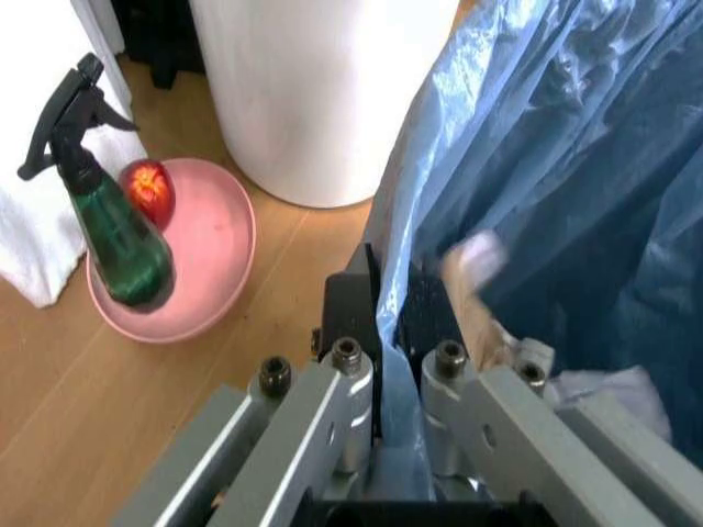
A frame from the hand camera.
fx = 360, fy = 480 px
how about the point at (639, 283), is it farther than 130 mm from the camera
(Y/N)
Y.
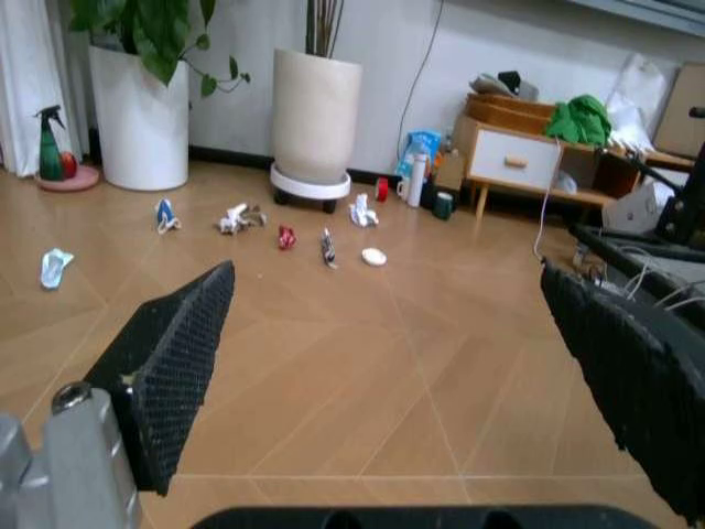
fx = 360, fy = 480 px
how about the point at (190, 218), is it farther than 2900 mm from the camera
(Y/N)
N.
